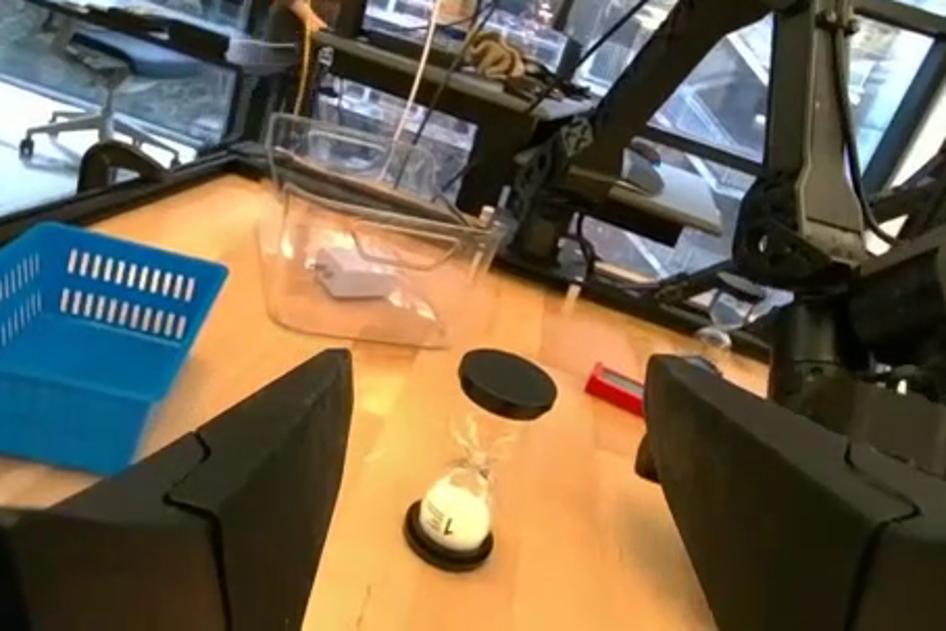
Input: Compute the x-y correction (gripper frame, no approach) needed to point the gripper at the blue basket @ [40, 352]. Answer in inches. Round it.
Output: left by 9, down by 5
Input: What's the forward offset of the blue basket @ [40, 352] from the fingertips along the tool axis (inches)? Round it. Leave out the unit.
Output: 9
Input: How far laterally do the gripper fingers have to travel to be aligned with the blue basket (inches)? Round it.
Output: left by 9
